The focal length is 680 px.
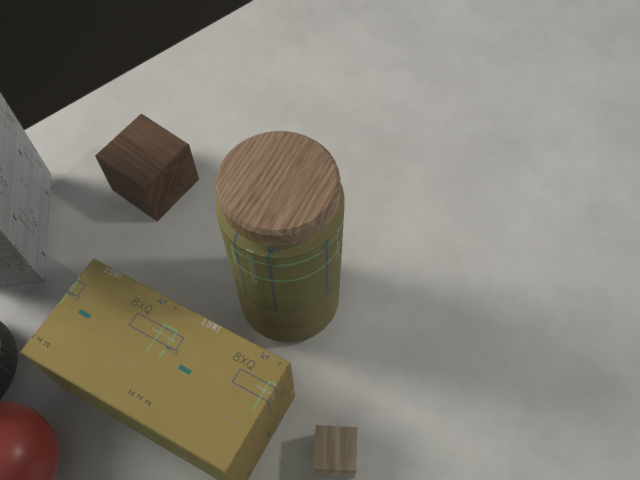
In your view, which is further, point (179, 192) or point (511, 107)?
point (511, 107)

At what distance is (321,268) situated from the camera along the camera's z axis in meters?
0.366

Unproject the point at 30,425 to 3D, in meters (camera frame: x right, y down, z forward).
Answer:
(-0.161, 0.103, 0.378)

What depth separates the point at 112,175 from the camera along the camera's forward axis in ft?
1.571

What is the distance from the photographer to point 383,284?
1.551ft

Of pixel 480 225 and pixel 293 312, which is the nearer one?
pixel 293 312

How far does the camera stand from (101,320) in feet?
1.261

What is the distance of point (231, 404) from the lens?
36.2cm

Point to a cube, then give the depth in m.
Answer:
(335, 451), 0.395 m

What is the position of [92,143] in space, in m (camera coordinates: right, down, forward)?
(-0.177, -0.075, 0.530)

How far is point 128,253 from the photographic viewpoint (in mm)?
485

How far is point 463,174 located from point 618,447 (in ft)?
0.708

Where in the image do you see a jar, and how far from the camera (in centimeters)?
(283, 232), 32.3 centimeters

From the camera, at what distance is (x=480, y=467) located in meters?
0.415

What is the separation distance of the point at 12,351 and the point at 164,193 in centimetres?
14.3

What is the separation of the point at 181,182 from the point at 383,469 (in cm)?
24.2

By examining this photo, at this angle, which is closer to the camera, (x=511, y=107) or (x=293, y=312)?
(x=293, y=312)

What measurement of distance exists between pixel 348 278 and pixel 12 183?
0.751ft

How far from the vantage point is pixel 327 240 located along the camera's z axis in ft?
1.129
